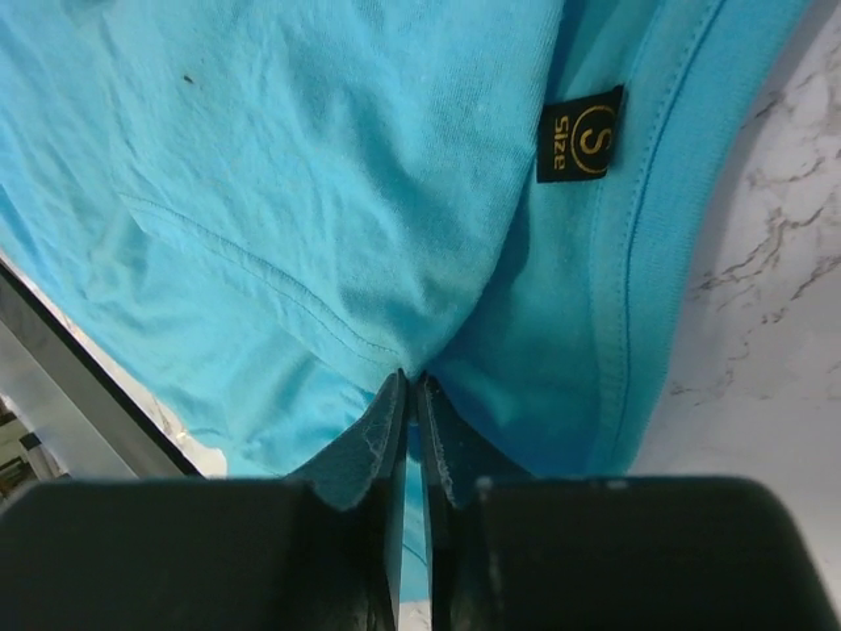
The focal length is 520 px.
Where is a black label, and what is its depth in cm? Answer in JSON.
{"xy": [576, 130], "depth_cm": 10.1}
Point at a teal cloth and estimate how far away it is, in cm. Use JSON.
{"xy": [279, 200], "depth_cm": 16.9}
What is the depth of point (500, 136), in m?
0.113
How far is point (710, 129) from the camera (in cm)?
9.3
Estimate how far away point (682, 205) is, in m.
0.101
